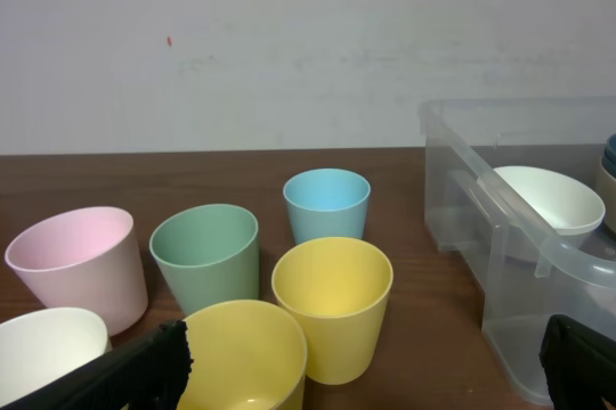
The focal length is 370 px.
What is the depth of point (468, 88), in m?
0.568
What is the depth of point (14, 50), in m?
0.512
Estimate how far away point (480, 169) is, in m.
0.253
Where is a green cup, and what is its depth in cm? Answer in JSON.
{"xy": [204, 246], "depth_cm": 31.2}
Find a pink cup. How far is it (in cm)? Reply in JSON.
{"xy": [80, 240], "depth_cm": 30.2}
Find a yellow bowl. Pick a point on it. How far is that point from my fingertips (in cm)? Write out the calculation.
Where the fingertips would meet: at (354, 336), depth ~ 9.5 cm
Yellow bowl: at (334, 273), depth ~ 28.1 cm
Forward = object depth - fingertip depth = 28.1 - 9.5 = 18.6 cm
Right of the fingertips ~ -1.7 cm
Down from the fingertips ~ 1.8 cm
Distance = sqrt(forward**2 + right**2 + down**2) = sqrt(18.6**2 + (-1.7)**2 + 1.8**2) = 18.8 cm
